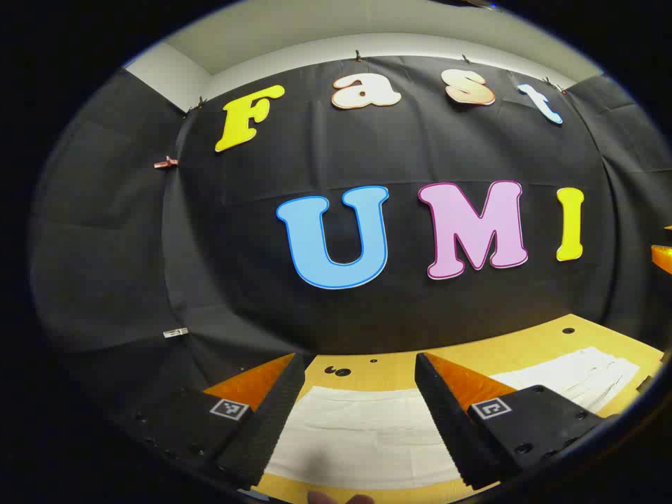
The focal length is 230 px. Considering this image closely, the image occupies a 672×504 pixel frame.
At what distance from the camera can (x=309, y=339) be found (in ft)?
2.483

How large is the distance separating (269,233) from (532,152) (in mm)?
961

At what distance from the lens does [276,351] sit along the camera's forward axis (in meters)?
0.788

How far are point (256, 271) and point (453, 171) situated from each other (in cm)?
71.7

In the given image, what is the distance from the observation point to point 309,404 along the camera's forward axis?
478mm

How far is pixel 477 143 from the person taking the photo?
0.517 metres

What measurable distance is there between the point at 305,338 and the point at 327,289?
0.254m

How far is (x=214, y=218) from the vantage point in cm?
73.0

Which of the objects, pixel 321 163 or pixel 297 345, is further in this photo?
pixel 297 345

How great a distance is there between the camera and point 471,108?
0.500m

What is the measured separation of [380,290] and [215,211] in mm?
652

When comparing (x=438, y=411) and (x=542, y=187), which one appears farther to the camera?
(x=542, y=187)

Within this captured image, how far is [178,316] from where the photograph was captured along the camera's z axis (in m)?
0.684

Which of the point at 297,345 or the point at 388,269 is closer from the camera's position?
the point at 388,269

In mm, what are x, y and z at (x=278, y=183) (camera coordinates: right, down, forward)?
(-185, -244, 657)

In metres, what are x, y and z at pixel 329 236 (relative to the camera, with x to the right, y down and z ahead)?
(-0.020, -0.049, 0.645)

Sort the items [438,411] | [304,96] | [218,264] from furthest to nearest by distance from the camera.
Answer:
1. [218,264]
2. [304,96]
3. [438,411]

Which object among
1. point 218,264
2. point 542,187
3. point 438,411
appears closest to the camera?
point 438,411

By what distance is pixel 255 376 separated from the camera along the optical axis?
0.341 ft

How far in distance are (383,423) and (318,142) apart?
2.846ft

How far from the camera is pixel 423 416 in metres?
0.335

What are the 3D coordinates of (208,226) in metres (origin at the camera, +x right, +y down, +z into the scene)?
(-0.479, -0.109, 0.740)

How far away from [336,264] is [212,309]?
0.549 m
